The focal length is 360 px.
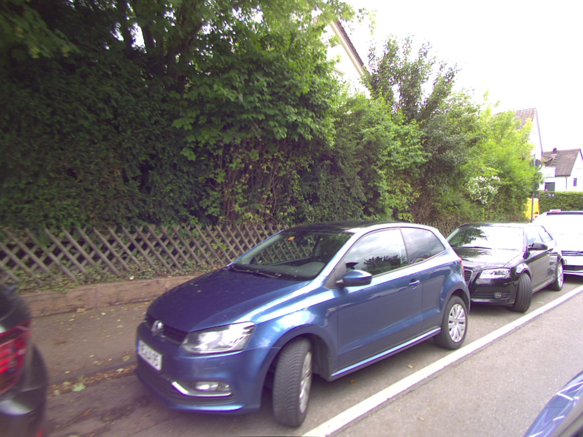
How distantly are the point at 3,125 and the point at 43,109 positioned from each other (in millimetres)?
474

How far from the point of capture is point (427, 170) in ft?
37.8

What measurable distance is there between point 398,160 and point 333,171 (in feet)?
7.15

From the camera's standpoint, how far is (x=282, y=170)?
6930mm

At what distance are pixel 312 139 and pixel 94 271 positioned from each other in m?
4.37

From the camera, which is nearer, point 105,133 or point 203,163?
point 105,133

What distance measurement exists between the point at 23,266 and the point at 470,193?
1432cm

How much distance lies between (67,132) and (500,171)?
14645 millimetres

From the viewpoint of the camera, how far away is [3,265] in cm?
433

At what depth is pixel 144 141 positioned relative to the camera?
5444mm

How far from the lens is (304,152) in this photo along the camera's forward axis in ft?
24.2

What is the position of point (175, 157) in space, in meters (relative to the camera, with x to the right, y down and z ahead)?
(-1.88, -0.96, 5.78)

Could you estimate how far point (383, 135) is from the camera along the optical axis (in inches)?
347

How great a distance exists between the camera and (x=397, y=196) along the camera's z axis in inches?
397

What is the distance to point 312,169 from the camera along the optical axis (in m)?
8.03

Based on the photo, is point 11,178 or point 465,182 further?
point 465,182

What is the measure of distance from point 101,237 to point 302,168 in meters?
5.09

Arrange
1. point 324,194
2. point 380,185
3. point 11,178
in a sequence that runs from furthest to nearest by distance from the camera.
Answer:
1. point 380,185
2. point 324,194
3. point 11,178

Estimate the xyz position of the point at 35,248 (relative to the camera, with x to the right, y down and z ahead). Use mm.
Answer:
(-3344, 380, 4615)

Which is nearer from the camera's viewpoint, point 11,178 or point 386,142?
point 11,178

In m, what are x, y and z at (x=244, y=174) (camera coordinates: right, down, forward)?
(-0.91, -0.81, 6.90)

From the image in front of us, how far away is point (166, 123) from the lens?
18.2 ft

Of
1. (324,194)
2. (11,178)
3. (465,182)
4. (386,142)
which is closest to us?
(11,178)
